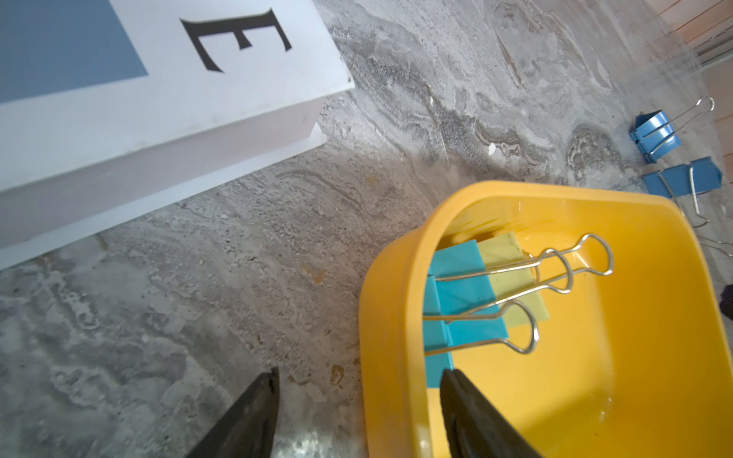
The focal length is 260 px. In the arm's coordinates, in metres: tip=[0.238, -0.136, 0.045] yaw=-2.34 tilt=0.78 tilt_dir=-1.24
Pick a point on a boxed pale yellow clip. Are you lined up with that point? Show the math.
Boxed pale yellow clip: at (511, 274)
Going straight down, the gripper lands at: (362, 376)
Offset right in the picture ≈ 0.091 m
Offset up in the picture ≈ 0.037 m
Picture right, in the arm's axes = (cos(yaw), sin(yaw)) = (cos(-2.34), sin(-2.34)) = (-0.696, -0.718)
Picture up, in the arm's axes = (-sin(yaw), cos(yaw)) = (0.718, -0.696)
Move = offset right · picture right + offset up · picture up = 0.091 · (-0.696, -0.718) + 0.037 · (0.718, -0.696) = (-0.037, -0.091) m
Target = tip + move = (0.238, -0.136) + (-0.037, -0.091) = (0.201, -0.227) m
Length of the move = √((-0.037)² + (-0.091)²) = 0.098 m
Lined up (within 0.02 m)? 0.098 ≥ 0.02, so no
